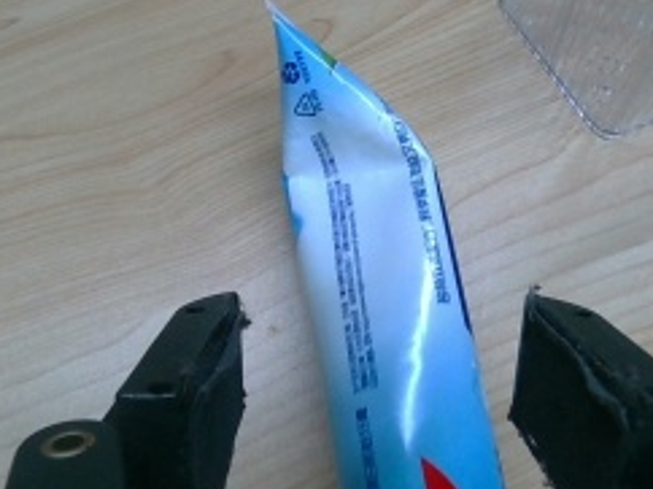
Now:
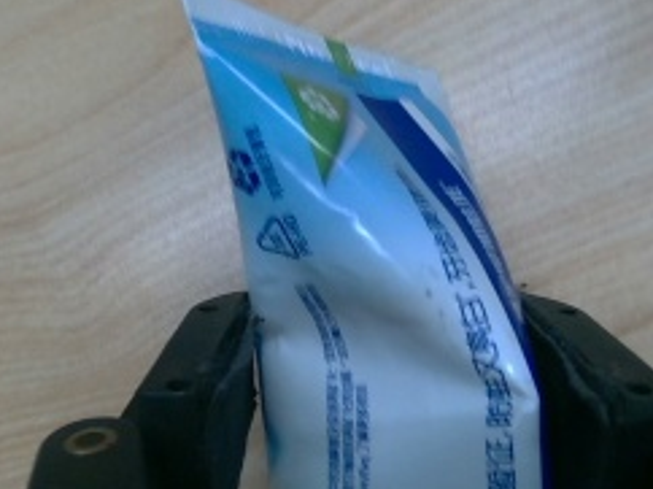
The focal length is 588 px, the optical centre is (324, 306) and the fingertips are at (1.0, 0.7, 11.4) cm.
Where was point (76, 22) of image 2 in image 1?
[153, 62]
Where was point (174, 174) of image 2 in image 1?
[217, 133]
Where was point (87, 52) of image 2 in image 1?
[161, 76]
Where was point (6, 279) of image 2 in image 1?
[104, 192]
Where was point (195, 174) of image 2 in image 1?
[231, 132]
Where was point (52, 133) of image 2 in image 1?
[138, 115]
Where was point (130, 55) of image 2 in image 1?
[188, 77]
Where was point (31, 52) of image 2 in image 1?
[123, 76]
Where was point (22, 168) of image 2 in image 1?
[117, 133]
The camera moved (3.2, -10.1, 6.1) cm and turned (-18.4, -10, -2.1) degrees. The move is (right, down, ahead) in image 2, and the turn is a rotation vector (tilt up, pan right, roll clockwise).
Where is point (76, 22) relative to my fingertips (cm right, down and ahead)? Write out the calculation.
In image 1: (153, 62)
Lens distortion: small
Without the rotation = (153, 62) rotated by (18.4, 10, 2.1) degrees = (250, -194)
Parallax in y = -194 - 22 = -216 px
Pixels from centre = -194 - 306 = -500 px
Depth = (focal length * move down - pixels from centre * move ahead) / parallax = (588 * (-10.1) - (-500) * 6.1) / (-216) = (-5938.8 - (-3050)) / (-216) = -2888.8 / (-216) = 13.4 cm
Right of the camera = (x - centre x) * depth / focal length = (76 - 324) * 13.4 / 588 = -5.7 cm
Down from the camera = (y - centre y) * depth / focal length = (22 - 306) * 13.4 / 588 = -6.5 cm
From the fingertips = (right, down, depth) - fingertips = (-5.7, -6.5, 13.4) - (1.0, 0.7, 11.4) = (-6.7, -7.2, 2.0) cm
Between the fingers? no
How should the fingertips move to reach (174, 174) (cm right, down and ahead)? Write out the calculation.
In image 1: (217, 133)
Lens distortion: small
Without the rotation = (217, 133) rotated by (18.4, 10, 2.1) degrees = (324, -100)
Parallax in y = -100 - 174 = -274 px
Pixels from centre = -100 - 306 = -406 px
Depth = (focal length * move down - pixels from centre * move ahead) / parallax = (588 * (-10.1) - (-406) * 6.1) / (-274) = (-5938.8 - (-2476.6)) / (-274) = -3462.2 / (-274) = 12.6 cm
Right of the camera = (x - centre x) * depth / focal length = (174 - 324) * 12.6 / 588 = -3.2 cm
Down from the camera = (y - centre y) * depth / focal length = (174 - 306) * 12.6 / 588 = -2.8 cm
From the fingertips = (right, down, depth) - fingertips = (-3.2, -2.8, 12.6) - (1.0, 0.7, 11.4) = (-4.2, -3.5, 1.2) cm
Between the fingers? no
